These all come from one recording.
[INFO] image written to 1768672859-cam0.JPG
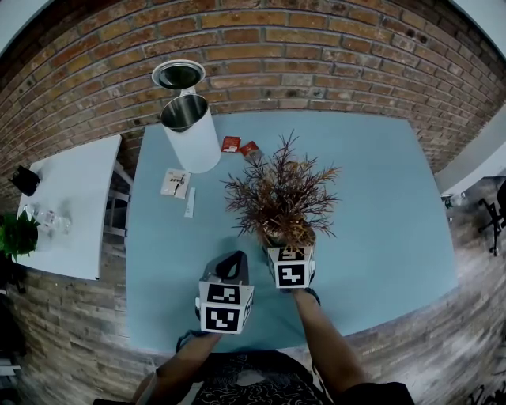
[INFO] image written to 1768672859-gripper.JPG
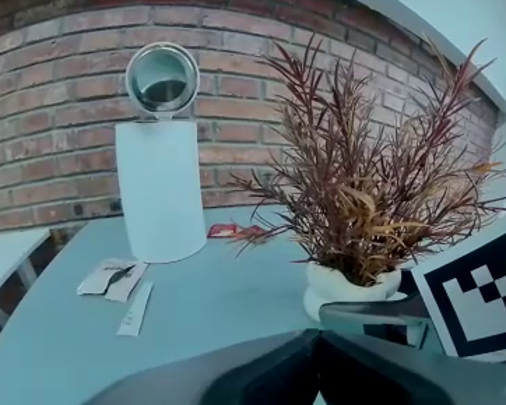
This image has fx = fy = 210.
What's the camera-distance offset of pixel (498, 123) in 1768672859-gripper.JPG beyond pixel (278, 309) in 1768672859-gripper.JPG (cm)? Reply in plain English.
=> Along the optical axis, pixel (498, 123) in 1768672859-gripper.JPG is offset behind pixel (278, 309) in 1768672859-gripper.JPG by 52.7 centimetres.
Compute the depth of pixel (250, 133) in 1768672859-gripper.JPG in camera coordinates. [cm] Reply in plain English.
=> In camera coordinates, pixel (250, 133) in 1768672859-gripper.JPG has a depth of 58.8 centimetres.
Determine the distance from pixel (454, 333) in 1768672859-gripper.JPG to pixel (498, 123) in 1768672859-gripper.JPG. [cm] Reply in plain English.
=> The distance separating pixel (454, 333) in 1768672859-gripper.JPG and pixel (498, 123) in 1768672859-gripper.JPG is roughly 174.8 centimetres.
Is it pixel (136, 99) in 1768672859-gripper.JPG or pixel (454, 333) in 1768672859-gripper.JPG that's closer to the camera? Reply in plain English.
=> When pixel (136, 99) in 1768672859-gripper.JPG and pixel (454, 333) in 1768672859-gripper.JPG are compared by distance to the camera, the closer is pixel (454, 333) in 1768672859-gripper.JPG.
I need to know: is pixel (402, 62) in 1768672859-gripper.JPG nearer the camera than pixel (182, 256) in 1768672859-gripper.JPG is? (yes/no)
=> no
